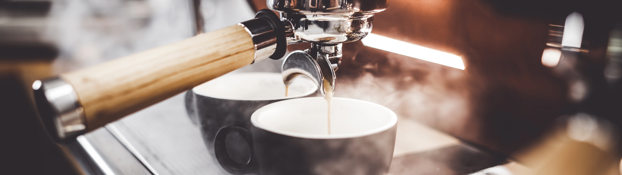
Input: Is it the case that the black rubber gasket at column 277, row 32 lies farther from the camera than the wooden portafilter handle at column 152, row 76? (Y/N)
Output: Y.
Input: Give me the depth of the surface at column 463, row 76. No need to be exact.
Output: ~0.34 meters.
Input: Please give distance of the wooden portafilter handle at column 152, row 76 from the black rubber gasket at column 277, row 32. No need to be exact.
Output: ~0.08 meters.
